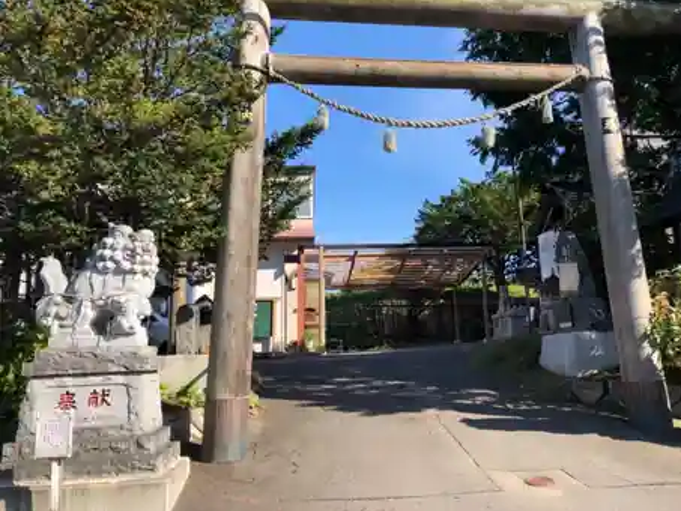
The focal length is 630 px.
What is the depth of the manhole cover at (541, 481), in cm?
595.3
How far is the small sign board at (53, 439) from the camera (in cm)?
426.2
